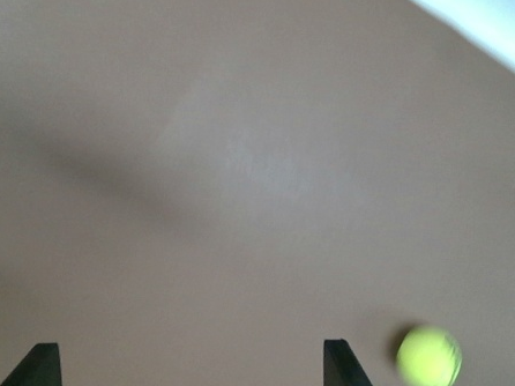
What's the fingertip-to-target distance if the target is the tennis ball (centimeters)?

43.2

